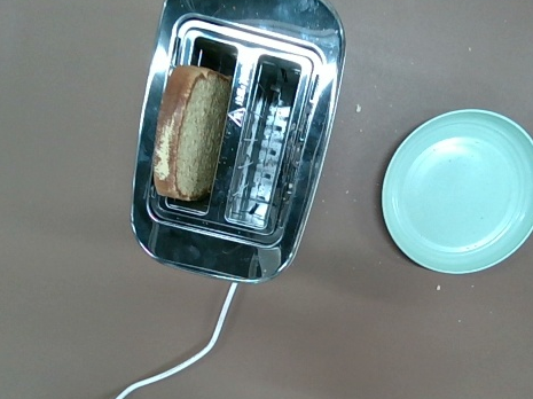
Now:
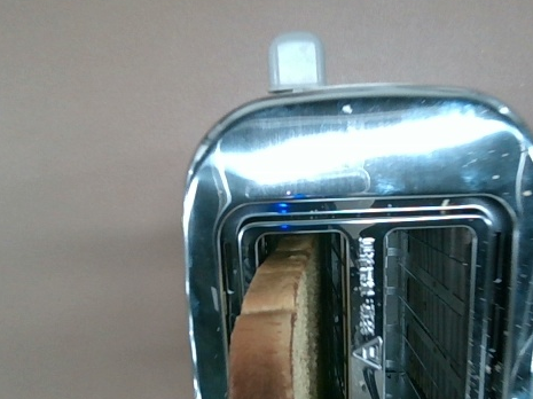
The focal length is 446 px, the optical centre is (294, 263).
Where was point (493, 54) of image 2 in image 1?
[391, 17]
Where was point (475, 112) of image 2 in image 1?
[314, 3]
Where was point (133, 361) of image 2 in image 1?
[102, 156]
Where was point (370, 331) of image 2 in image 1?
[240, 104]
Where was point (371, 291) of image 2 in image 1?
[246, 82]
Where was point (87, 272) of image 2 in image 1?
[88, 82]
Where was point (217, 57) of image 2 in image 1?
out of view
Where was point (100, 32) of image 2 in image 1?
out of view
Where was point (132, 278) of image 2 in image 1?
[118, 96]
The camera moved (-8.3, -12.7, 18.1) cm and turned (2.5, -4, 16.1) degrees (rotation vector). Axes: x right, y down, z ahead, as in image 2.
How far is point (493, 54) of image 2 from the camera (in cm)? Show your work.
In image 1: (391, 17)
Lens distortion: small
With the camera's turn undone = (391, 17) rotated by (-2.5, 4, -16.1) degrees = (352, 18)
Shift in x = 352 - 493 = -141 px
Pixels from centre = 352 - 294 = 58 px
Depth = (focal length * move right - pixels from centre * move ahead) / shift = (446 * (-8.3) - 58 * 18.1) / (-141) = (-3701.8 - 1049.8) / (-141) = -4751.6 / (-141) = 33.7 cm
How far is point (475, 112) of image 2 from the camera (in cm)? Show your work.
In image 1: (314, 3)
Lens distortion: small
With the camera's turn undone = (314, 3) rotated by (-2.5, 4, -16.1) degrees = (275, 28)
Shift in x = 275 - 475 = -200 px
Pixels from centre = 275 - 294 = -19 px
Depth = (focal length * move right - pixels from centre * move ahead) / shift = (446 * (-8.3) - (-19) * 18.1) / (-200) = (-3701.8 - (-343.9)) / (-200) = -3357.9 / (-200) = 16.8 cm
